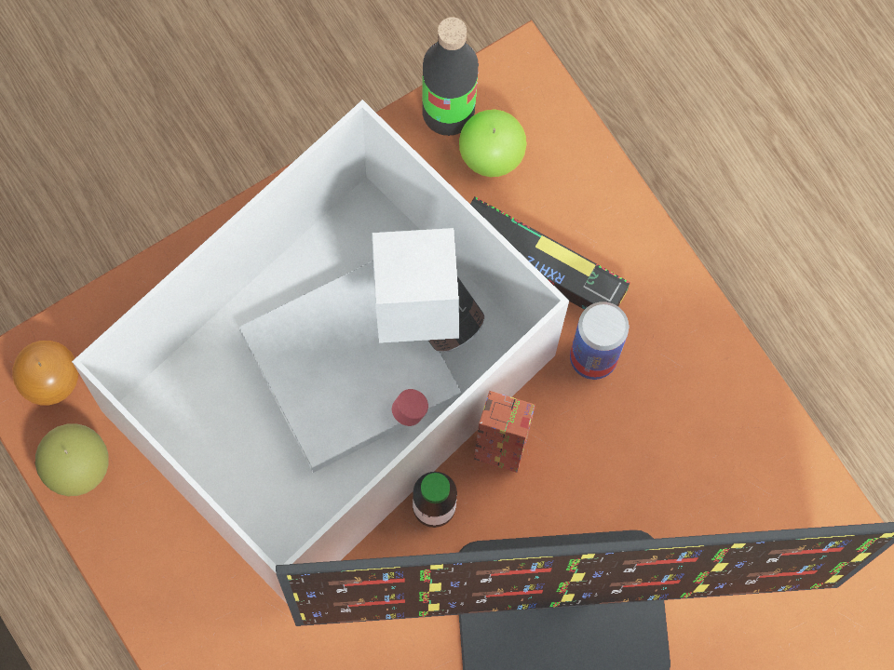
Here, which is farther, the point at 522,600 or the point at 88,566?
the point at 88,566

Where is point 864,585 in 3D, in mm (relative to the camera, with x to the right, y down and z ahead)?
(449, 270, 2350)

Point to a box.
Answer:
(503, 431)

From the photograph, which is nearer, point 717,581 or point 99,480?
point 717,581

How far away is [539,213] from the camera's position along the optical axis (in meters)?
2.453

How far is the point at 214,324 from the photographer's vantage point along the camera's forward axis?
7.908 feet

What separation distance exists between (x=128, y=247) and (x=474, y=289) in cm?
83.2

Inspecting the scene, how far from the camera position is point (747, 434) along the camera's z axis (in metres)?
2.391

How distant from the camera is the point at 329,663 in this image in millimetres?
2318

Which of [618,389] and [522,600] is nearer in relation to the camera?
[522,600]

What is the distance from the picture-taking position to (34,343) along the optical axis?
235.0cm

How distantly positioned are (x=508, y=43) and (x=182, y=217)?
0.772m

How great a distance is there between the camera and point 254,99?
3.161 m

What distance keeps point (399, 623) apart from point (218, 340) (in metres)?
0.370

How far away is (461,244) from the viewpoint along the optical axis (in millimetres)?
2346

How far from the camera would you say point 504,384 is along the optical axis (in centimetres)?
229.1

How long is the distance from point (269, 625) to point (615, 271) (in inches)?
21.52

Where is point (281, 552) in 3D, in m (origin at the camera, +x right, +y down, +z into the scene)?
(-0.177, 0.233, 2.346)
